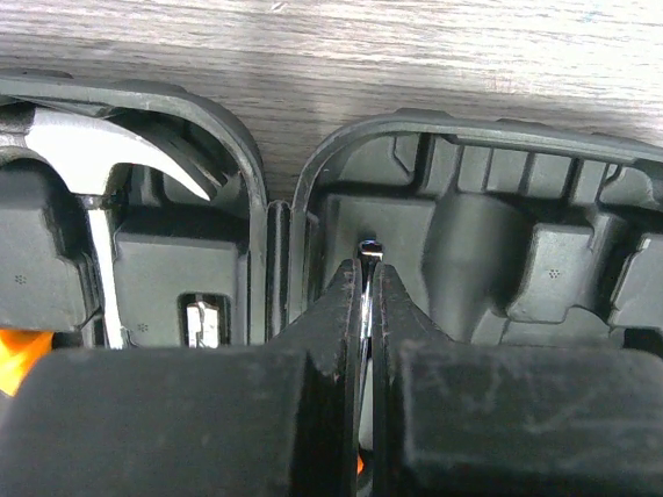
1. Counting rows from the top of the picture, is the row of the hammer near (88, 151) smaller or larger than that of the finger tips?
smaller
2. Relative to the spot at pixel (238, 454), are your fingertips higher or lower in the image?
higher
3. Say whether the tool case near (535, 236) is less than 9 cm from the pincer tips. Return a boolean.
true
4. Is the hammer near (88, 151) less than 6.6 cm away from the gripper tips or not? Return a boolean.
false
